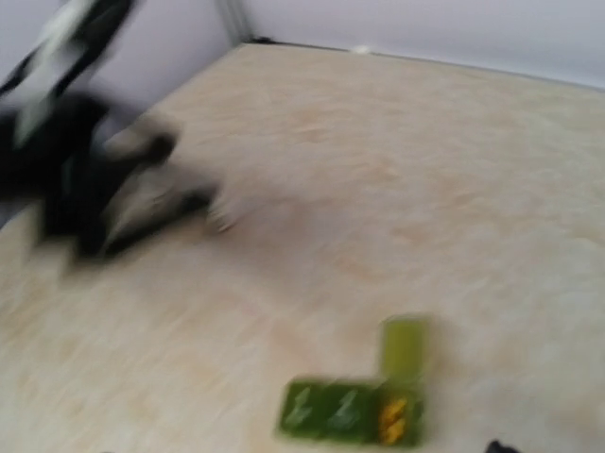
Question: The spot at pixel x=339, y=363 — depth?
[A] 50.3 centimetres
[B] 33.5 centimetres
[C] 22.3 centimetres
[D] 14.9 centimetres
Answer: [B]

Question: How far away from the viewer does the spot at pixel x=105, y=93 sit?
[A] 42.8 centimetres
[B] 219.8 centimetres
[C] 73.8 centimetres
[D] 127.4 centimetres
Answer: [C]

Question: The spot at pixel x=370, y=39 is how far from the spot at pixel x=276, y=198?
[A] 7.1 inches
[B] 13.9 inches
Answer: [B]

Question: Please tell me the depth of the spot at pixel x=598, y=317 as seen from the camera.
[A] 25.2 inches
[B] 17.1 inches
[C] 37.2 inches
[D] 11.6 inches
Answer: [D]

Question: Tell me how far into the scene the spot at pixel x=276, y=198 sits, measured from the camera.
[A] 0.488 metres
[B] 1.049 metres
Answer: [A]

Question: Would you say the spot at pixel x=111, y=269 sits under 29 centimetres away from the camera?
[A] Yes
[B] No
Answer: [B]

